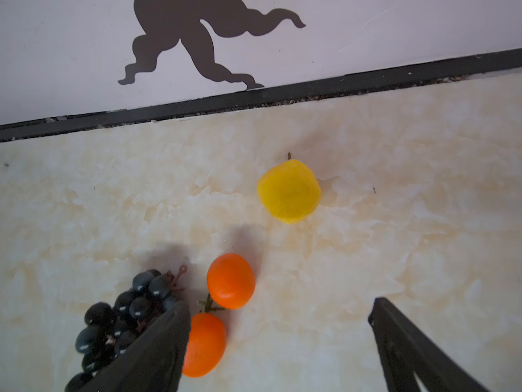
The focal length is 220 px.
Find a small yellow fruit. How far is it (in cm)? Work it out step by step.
Position in the image: (289, 191)
Edges: (271, 168), (309, 215)
Size in pixels = sqrt((309 - 271)^2 + (215 - 168)^2) = 60 px
Physical size ≈ 4.9 cm
Depth = focal length * physical size / size in pixels = 220 * 4.9 / 60 = 18.0 cm
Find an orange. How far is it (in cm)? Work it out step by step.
Position in the image: (231, 281)
Edges: (212, 263), (249, 299)
Size in pixels = sqrt((249 - 212)^2 + (299 - 263)^2) = 52 px
Physical size ≈ 4.3 cm
Depth = focal length * physical size / size in pixels = 220 * 4.3 / 52 = 18.2 cm
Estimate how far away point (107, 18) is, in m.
0.229
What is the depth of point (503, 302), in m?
0.169
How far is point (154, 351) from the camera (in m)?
0.071
